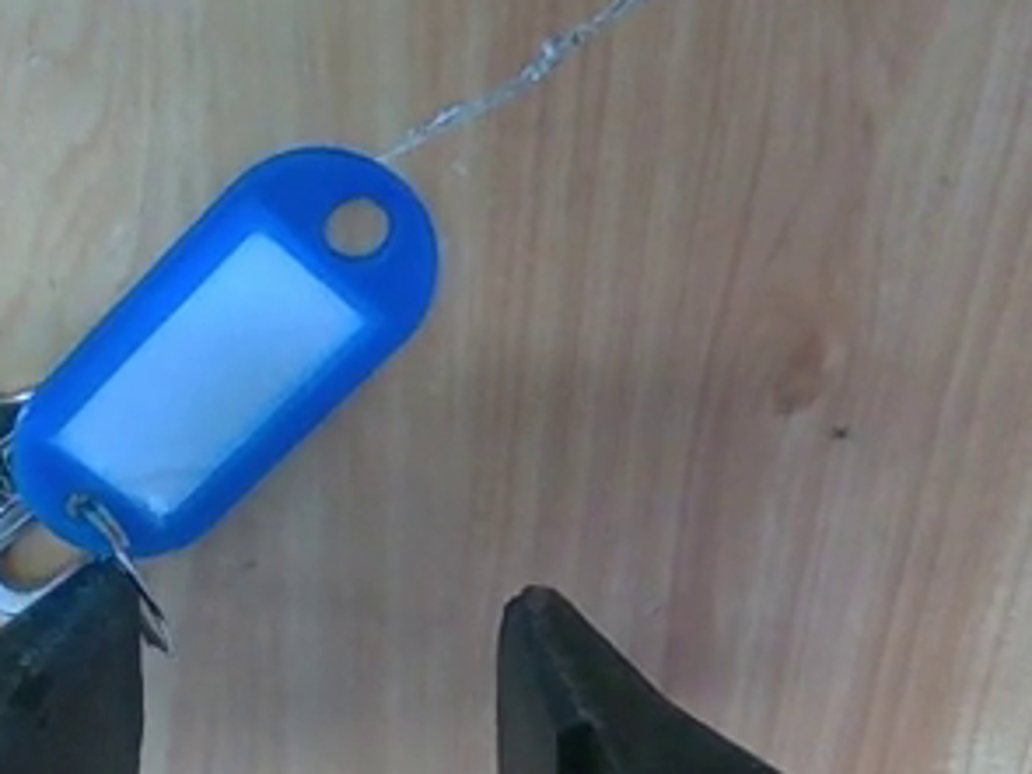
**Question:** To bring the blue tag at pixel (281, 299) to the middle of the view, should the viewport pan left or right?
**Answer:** Left

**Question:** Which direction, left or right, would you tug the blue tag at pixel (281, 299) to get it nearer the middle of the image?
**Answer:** Right

